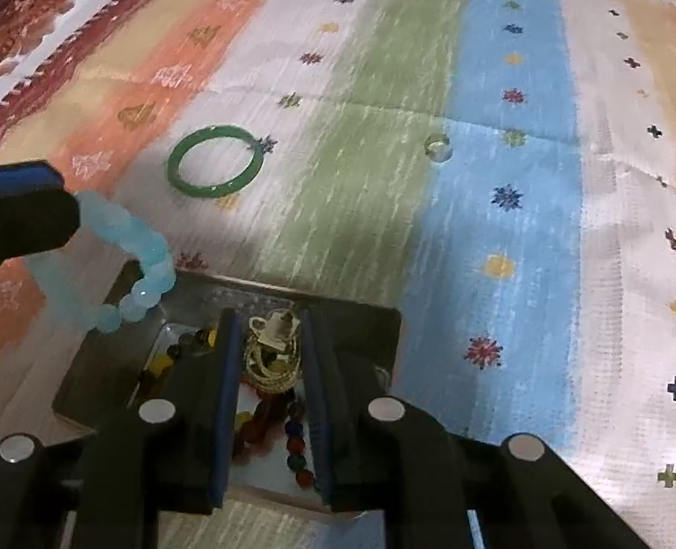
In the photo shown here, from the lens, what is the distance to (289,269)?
28.9cm

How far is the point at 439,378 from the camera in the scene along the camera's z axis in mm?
249

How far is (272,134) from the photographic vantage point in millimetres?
349

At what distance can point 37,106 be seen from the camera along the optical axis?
388 mm

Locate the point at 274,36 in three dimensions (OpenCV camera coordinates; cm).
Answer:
(-6.0, -24.1, 41.9)

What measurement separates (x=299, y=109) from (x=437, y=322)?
0.691 ft

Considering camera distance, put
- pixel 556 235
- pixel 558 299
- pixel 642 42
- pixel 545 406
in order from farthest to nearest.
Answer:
1. pixel 642 42
2. pixel 556 235
3. pixel 558 299
4. pixel 545 406

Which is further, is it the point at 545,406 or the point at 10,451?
the point at 545,406

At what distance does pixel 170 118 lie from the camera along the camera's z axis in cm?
36.4

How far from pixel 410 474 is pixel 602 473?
0.213 m

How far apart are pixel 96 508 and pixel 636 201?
0.373 meters

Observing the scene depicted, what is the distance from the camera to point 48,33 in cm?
47.8

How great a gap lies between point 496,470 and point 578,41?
0.491 meters

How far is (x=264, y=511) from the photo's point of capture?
211 mm

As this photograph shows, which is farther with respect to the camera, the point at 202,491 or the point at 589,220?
the point at 589,220

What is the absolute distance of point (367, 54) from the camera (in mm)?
396

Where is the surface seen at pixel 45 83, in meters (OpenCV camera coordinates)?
(-0.332, -0.214, 0.411)

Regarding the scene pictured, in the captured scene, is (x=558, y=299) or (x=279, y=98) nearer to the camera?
(x=558, y=299)

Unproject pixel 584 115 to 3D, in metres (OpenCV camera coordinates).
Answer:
(0.223, -0.130, 0.345)

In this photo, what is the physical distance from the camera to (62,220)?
10.1cm

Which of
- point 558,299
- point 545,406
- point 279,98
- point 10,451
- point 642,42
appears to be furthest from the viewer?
point 642,42

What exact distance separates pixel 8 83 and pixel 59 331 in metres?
0.385

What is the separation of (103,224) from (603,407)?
26.7 centimetres
